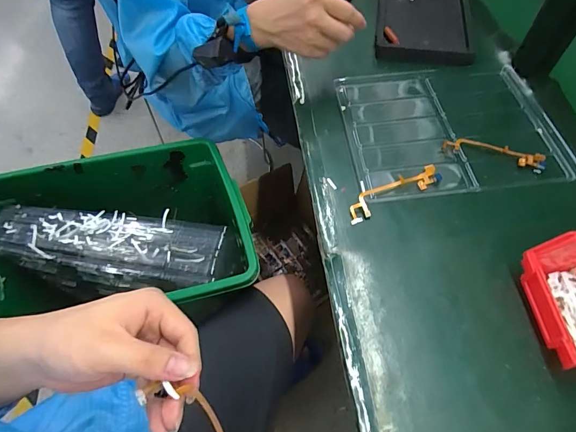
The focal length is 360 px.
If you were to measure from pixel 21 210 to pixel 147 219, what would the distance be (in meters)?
0.23

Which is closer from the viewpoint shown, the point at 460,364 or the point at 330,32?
the point at 460,364

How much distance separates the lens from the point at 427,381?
33.2cm

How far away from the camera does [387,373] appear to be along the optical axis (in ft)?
1.10

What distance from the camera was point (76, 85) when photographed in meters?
1.55

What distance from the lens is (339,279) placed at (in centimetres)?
38.3

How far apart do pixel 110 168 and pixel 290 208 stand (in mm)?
541

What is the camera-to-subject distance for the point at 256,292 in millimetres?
599

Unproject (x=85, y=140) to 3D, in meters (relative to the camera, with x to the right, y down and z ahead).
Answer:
(-0.879, -0.332, 1.605)

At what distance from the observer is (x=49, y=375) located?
0.830 feet

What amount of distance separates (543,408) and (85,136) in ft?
5.81

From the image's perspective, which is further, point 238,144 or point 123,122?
point 123,122

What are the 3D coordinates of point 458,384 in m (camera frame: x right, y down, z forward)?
(0.155, 0.153, 0.329)

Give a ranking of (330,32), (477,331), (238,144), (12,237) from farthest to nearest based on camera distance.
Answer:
1. (238,144)
2. (12,237)
3. (330,32)
4. (477,331)

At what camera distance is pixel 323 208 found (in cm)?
43.3

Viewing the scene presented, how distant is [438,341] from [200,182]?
1.805 feet

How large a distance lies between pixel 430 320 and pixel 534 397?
4.08 inches

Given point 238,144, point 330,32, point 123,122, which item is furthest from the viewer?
point 123,122

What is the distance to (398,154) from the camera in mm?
466

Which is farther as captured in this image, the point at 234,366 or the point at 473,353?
the point at 234,366

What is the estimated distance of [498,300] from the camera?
372 mm

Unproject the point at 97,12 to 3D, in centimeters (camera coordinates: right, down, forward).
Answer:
(-79.4, -85.1, 151.3)

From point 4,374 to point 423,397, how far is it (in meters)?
0.33
